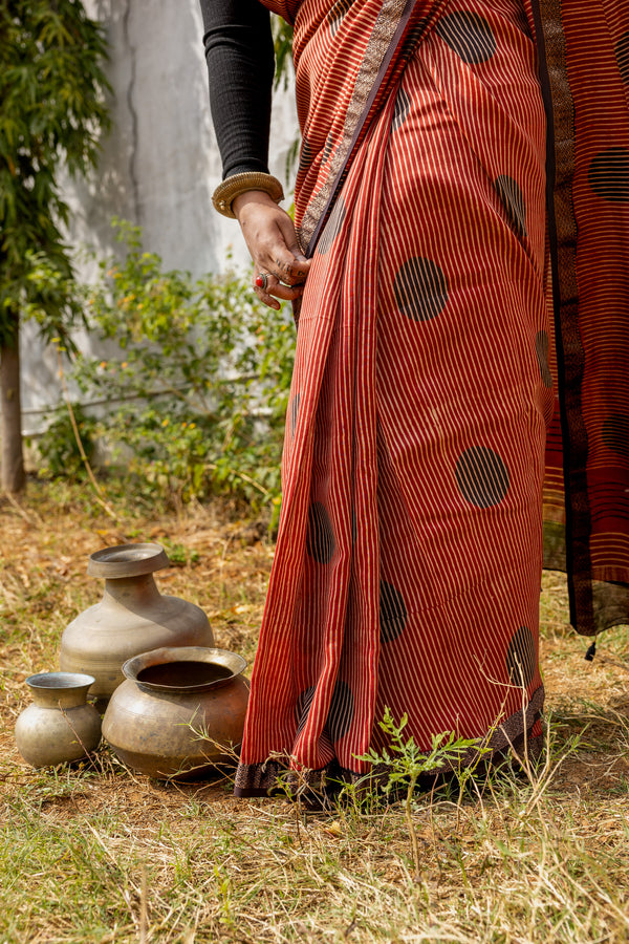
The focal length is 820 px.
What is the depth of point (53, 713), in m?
1.861
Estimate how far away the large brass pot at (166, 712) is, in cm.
171.9
